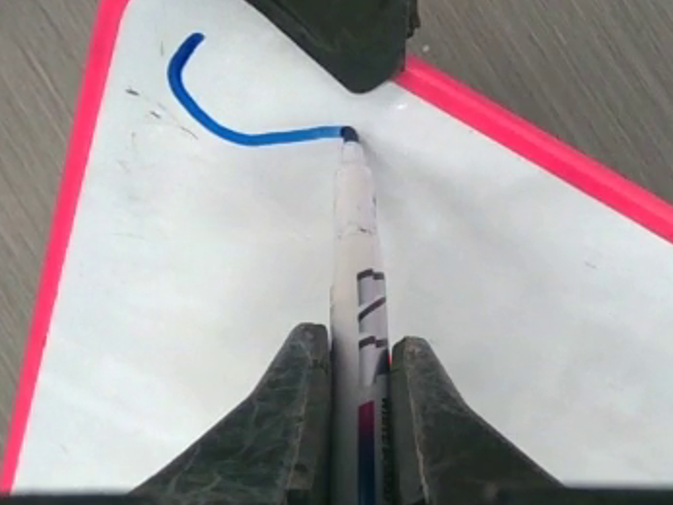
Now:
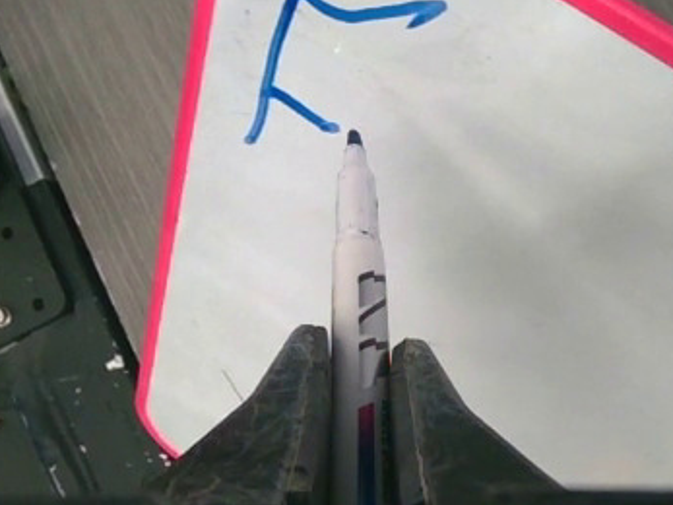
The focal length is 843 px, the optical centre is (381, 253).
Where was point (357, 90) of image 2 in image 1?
[256, 211]
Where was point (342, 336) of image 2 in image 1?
on the gripper
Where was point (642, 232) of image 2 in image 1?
[554, 336]
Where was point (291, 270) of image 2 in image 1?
[179, 391]
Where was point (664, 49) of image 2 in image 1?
[573, 170]
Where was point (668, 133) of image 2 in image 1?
[578, 245]
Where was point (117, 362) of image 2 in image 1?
out of view
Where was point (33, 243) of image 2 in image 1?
out of view
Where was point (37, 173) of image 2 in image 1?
out of view
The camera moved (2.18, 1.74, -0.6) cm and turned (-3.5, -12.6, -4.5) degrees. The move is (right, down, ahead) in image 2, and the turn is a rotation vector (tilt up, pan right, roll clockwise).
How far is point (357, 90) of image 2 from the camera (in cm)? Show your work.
Same point in image 1: (256, 211)
Lens distortion: small
With the camera's turn undone = (256, 211) rotated by (3.5, 12.6, 4.5) degrees = (448, 157)
Disparity in x = 448 − 357 = 91 px
Pixels from centre = 448 − 381 = 67 px
Depth = (focal length × move right − pixels from centre × move ahead) ÷ disparity = (843 × 2.18 − 67 × (-0.6)) ÷ 91 = (1837.74 − (-40.2)) ÷ 91 = 1877.94 ÷ 91 = 20.6 cm
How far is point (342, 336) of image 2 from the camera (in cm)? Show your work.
Same point in image 1: it moves with the camera, so can't triangulate
Depth by eye ≈ 14.2 cm
